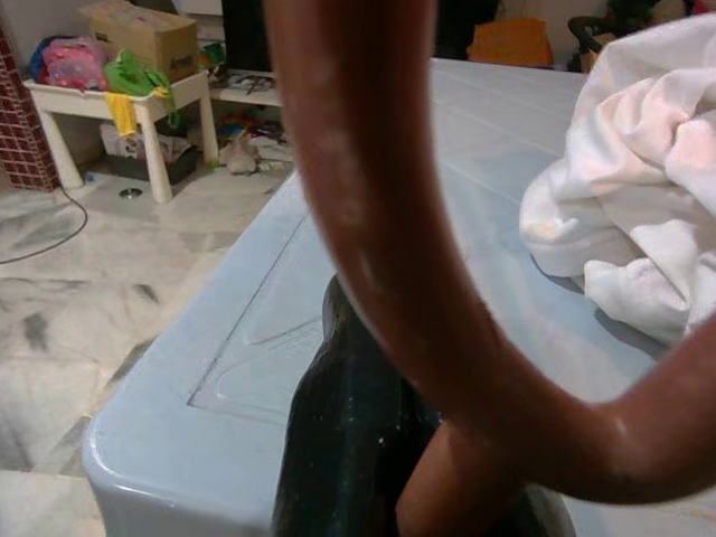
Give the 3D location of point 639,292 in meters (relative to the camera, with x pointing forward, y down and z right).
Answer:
(0.167, 0.009, 0.101)

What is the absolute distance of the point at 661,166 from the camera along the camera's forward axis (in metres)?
0.159

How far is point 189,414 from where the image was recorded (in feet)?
0.443

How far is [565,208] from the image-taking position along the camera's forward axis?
201mm

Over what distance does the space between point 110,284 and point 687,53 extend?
1.406 metres

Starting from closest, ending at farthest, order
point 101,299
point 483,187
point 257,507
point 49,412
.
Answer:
1. point 257,507
2. point 483,187
3. point 49,412
4. point 101,299

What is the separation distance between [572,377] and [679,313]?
41 mm

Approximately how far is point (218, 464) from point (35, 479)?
0.977 meters

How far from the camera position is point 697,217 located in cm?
14.9

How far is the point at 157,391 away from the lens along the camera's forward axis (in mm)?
140

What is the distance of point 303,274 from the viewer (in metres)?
0.197

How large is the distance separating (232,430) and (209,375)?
2.3 centimetres

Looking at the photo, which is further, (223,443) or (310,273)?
(310,273)

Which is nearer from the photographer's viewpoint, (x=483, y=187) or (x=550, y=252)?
(x=550, y=252)

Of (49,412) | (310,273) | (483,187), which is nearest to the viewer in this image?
(310,273)

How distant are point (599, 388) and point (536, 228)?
85 millimetres

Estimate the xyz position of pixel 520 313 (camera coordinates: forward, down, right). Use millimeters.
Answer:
(186, 19, 64)

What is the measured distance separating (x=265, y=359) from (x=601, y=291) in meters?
0.134

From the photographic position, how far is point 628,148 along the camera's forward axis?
0.171 meters

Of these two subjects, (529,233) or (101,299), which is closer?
(529,233)

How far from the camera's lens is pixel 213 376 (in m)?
0.148

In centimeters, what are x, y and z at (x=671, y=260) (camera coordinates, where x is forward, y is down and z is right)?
(15.5, -0.2, 10.5)

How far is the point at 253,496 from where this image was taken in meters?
0.117
